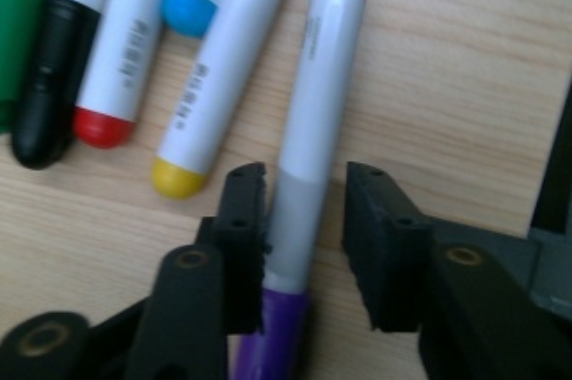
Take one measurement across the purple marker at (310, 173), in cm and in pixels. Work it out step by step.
Real span ≈ 1.4 cm
Opposite edges: (280, 167), (328, 177)
Apparent span = √((328 - 280)² + (177 - 167)²) = 49 px
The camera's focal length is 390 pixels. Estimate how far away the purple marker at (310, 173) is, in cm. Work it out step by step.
Distance = focal length · real span / apparent span = 390 · 1.4 / 49 = 11.1 cm
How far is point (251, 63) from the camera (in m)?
0.107
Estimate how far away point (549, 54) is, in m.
0.110
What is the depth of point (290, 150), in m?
0.104
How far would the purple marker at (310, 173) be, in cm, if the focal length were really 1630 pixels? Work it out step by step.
Distance = focal length · real span / apparent span = 1630 · 1.4 / 49 = 46.6 cm
